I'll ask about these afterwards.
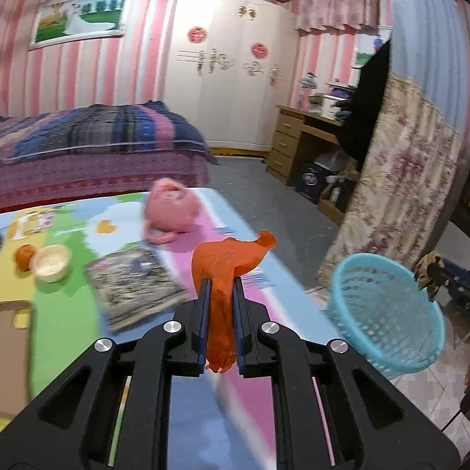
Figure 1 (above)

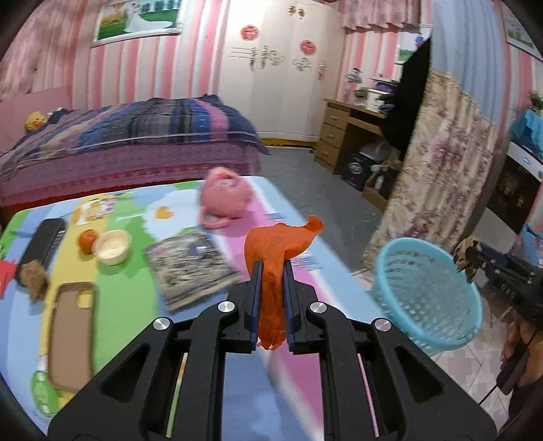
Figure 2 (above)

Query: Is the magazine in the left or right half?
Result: left
